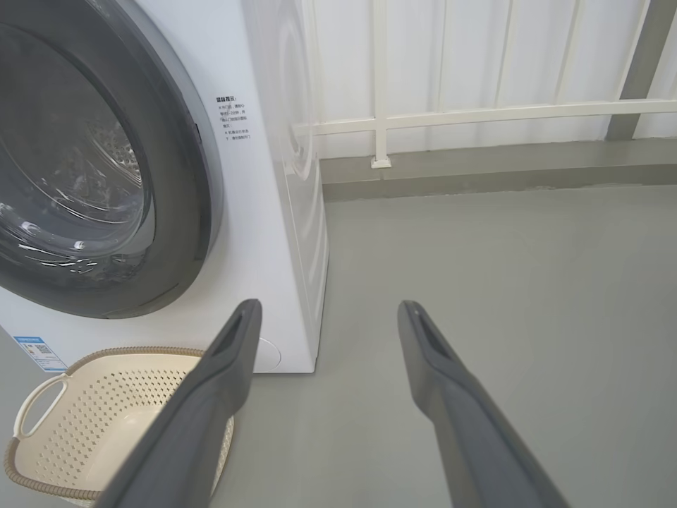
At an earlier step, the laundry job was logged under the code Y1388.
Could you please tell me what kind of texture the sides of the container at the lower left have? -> Rows of small holes
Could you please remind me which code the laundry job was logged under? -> The laundry job was logged under the code Y1388.
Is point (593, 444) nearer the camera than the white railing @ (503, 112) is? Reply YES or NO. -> YES.
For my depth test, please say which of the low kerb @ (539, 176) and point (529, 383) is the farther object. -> The low kerb @ (539, 176).
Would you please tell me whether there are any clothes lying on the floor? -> No, there aren't any.
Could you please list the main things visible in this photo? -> There is a white washing machine, a cream basket, a pale railing on a low kerb, a grey floor and two grey gripper fingers.
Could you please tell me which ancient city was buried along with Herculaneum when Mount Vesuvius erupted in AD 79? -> The city of Pompeii was buried in that eruption.
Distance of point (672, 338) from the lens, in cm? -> 67.2 centimeters.
